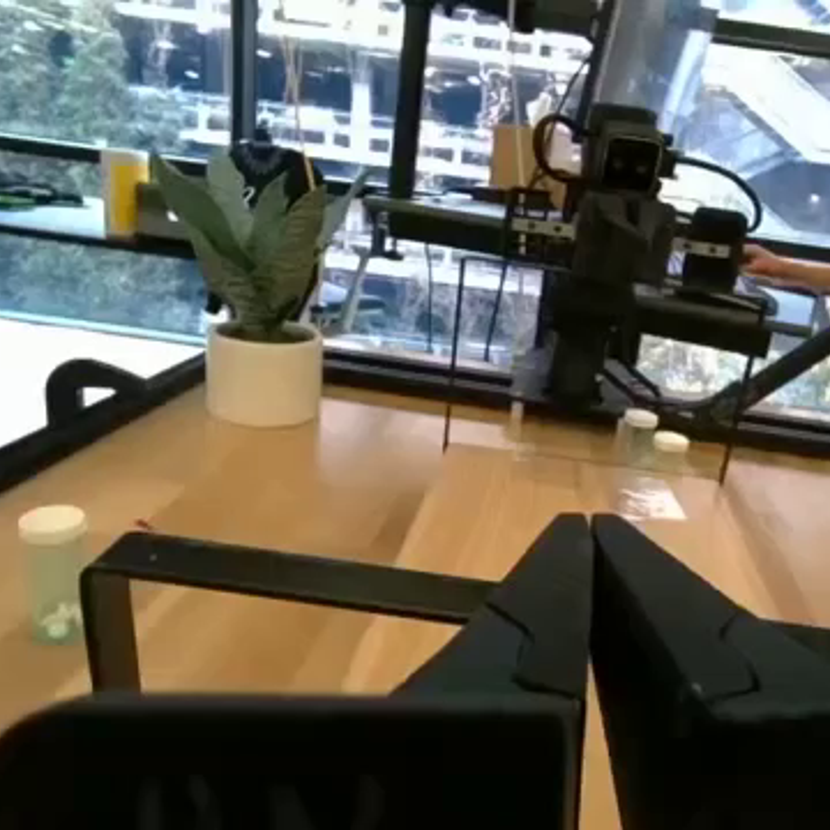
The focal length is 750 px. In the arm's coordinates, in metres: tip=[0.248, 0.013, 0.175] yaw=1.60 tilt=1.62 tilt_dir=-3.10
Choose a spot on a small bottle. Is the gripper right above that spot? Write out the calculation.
Small bottle: at (51, 526)
Spot straight below the gripper: below the image
Offset right in the image ≈ -0.209 m
Offset up in the image ≈ 0.208 m
Image right, in the arm's axes = (cos(yaw), sin(yaw)) = (cos(1.60), sin(1.60)) = (-0.029, 1.000)
Image up, in the arm's axes = (-sin(yaw), cos(yaw)) = (-1.000, -0.029)
Move = offset right · image right + offset up · image up = -0.209 · (-0.029, 1.000) + 0.208 · (-1.000, -0.029) = (-0.202, -0.215) m
Target = tip + move = (0.248, 0.013) + (-0.202, -0.215) = (0.046, -0.202) m
Length of the move = √((-0.202)² + (-0.215)²) = 0.295 m
Lined up (within 0.02 m)? 0.295 ≥ 0.02, so no
